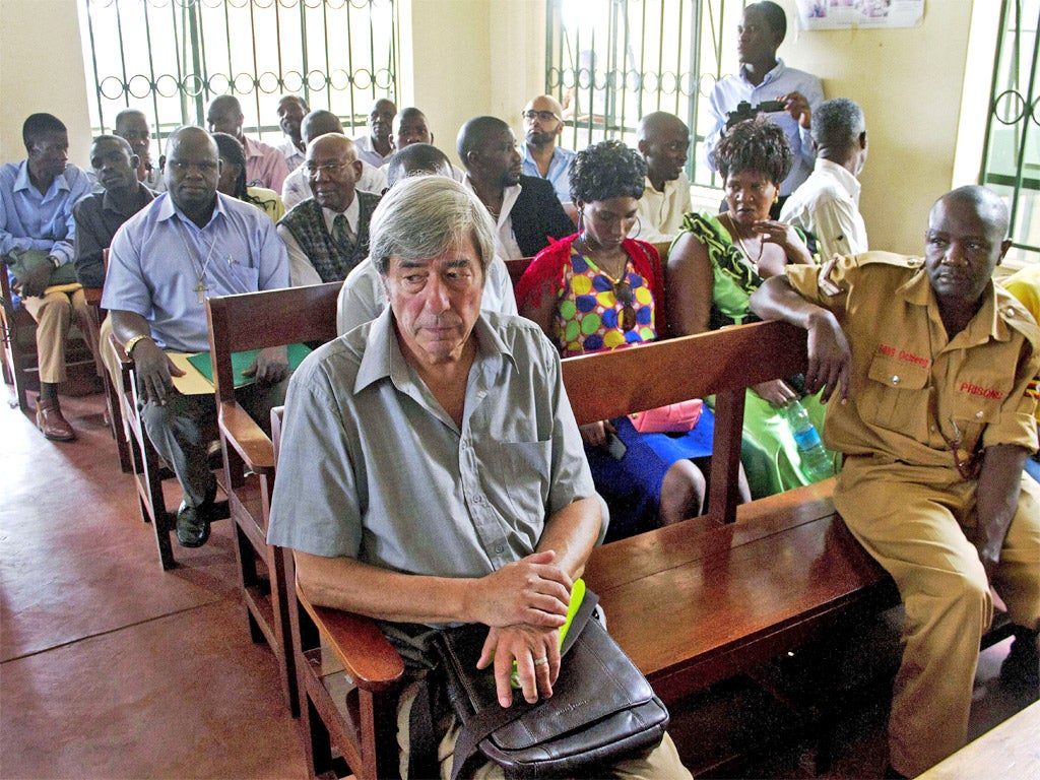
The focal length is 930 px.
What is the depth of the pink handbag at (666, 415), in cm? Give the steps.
Edge pixels: (632, 425), (702, 409)
Actual size ≈ 20.0 cm
Apparent size = √((702 − 632)² + (425 − 409)²) = 72 px
Depth = focal length × actual size ÷ apparent size = 930 × 20.0 ÷ 72 = 258.3 cm
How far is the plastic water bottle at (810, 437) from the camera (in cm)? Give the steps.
Edge pixels: (795, 399), (822, 480)
Actual size ≈ 25.4 cm
Apparent size = √((822 − 795)² + (480 − 399)²) = 85 px
Depth = focal length × actual size ÷ apparent size = 930 × 25.4 ÷ 85 = 277.9 cm
